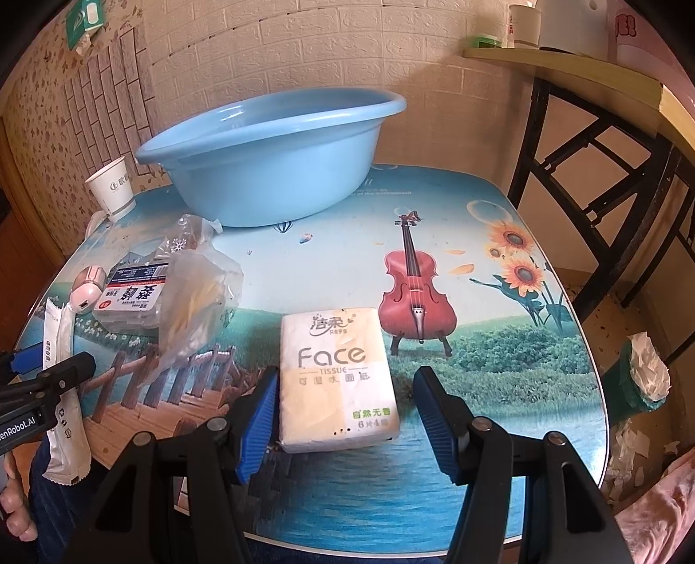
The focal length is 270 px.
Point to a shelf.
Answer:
[627,189]

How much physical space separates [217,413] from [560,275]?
1.206 metres

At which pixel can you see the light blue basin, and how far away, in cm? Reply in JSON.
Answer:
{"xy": [268, 173], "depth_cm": 16.8}

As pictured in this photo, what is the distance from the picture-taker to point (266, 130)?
12.7cm

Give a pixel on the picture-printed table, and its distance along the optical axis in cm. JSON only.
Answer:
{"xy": [526, 332], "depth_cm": 14.0}

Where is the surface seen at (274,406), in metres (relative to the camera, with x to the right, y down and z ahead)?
(-0.030, 0.050, 0.100)

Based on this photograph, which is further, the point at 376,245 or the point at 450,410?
the point at 376,245

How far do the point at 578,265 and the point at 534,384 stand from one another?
110.3 centimetres

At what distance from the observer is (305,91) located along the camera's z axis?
29.1 cm

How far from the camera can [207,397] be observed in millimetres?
119

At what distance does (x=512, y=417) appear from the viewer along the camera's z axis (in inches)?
4.13

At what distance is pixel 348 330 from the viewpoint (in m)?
0.120

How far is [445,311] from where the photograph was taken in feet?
0.507

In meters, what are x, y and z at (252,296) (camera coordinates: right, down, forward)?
(-0.061, 0.009, 0.169)

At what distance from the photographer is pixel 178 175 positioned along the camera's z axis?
0.166 meters

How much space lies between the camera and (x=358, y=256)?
191mm

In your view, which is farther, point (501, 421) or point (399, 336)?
point (399, 336)

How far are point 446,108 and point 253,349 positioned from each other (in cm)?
70.5

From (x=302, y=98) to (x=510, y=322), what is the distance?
1.132 feet

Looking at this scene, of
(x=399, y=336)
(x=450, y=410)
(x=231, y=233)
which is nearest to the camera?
(x=450, y=410)
